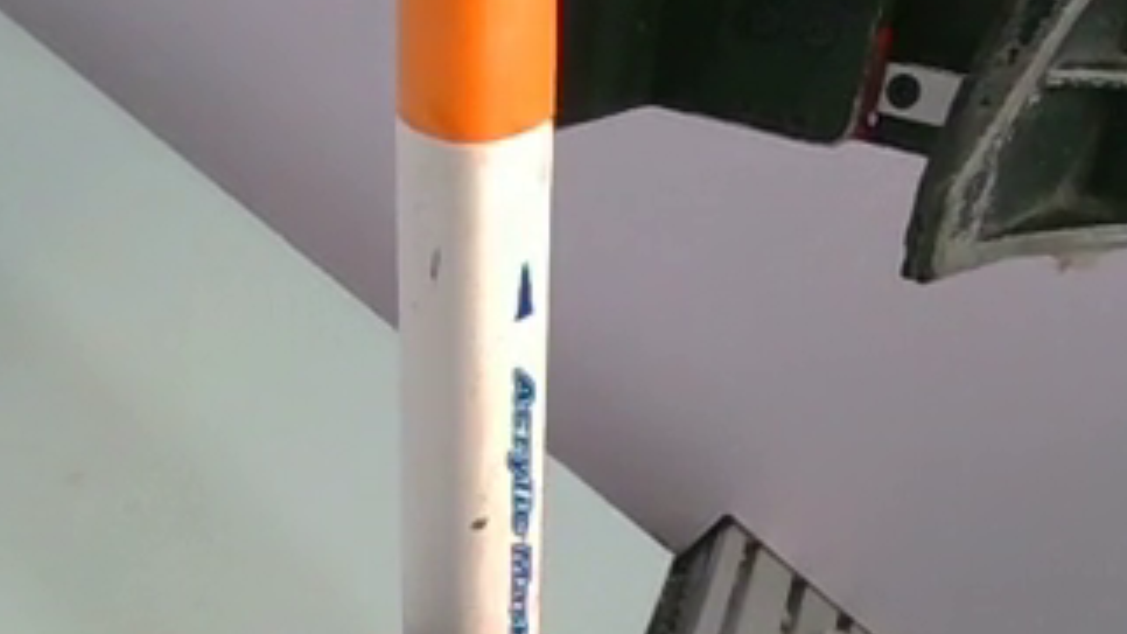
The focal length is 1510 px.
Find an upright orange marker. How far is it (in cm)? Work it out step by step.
Pixel: (470, 432)
Endpoints: (400, 355), (547, 355)
Size in pixels = 547 − 400 = 147 px
Physical size ≈ 1.2 cm
Distance from the camera = focal length × physical size / size in pixels = 1510 × 1.2 / 147 = 12.3 cm
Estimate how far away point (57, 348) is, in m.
0.533
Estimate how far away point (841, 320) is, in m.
0.681
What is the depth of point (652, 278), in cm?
69.5
